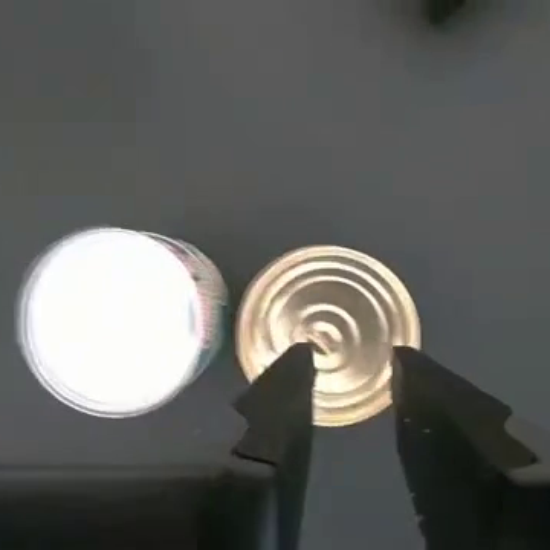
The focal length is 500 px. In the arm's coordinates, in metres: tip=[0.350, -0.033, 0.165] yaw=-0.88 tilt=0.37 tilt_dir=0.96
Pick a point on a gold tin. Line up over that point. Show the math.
Gold tin: pixel (326, 298)
Where the gripper would land: (357, 316)
Error right in the image ≈ -0.014 m
Error up in the image ≈ 0.008 m
Image right, in the arm's axes = (cos(yaw), sin(yaw)) = (cos(-0.88), sin(-0.88)) = (0.637, -0.771)
Image up, in the arm's axes = (-sin(yaw), cos(yaw)) = (0.771, 0.637)
Move = error right · image right + error up · image up = -0.014 · (0.637, -0.771) + 0.008 · (0.771, 0.637) = (-0.003, 0.016) m
Target = tip + move = (0.350, -0.033) + (-0.003, 0.016) = (0.347, -0.017) m
Distance to move = √((-0.003)² + 0.016²) = 0.016 m
Lined up already (within 0.02 m)? 0.016 < 0.02, so yes
